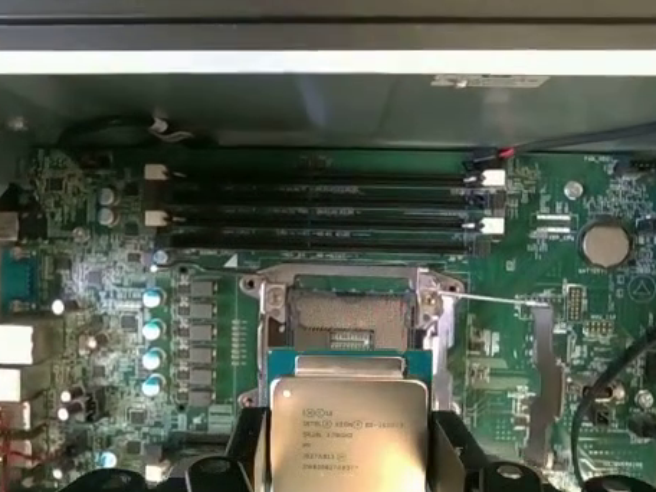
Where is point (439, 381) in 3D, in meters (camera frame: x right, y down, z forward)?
(0.051, 0.063, 0.262)

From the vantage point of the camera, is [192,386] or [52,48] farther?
[192,386]

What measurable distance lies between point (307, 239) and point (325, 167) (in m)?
0.035

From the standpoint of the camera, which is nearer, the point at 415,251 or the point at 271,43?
the point at 271,43

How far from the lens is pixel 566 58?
0.113m

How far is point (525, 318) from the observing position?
265 mm

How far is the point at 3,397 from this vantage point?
0.794 feet

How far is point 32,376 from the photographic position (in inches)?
9.90

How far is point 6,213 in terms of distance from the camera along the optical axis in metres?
0.245

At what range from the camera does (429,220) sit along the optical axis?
26.3 centimetres

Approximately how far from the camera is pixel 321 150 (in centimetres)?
26.7

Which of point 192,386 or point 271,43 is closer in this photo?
point 271,43

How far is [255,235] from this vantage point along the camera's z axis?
0.875 ft

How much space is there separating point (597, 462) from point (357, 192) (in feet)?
0.555

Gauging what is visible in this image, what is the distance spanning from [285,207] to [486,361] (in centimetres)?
11.8

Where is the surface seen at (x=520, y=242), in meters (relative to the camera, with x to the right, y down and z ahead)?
(0.089, -0.001, 0.265)

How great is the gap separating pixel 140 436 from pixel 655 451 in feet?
0.800

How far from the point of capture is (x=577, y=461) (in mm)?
250

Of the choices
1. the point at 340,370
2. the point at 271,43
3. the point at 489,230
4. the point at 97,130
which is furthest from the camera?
the point at 489,230

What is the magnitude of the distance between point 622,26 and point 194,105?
138mm

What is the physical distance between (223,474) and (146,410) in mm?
183

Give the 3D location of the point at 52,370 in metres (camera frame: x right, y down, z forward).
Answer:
(-0.135, 0.061, 0.269)

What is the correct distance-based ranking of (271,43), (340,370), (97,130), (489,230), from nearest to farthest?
(271,43)
(340,370)
(97,130)
(489,230)
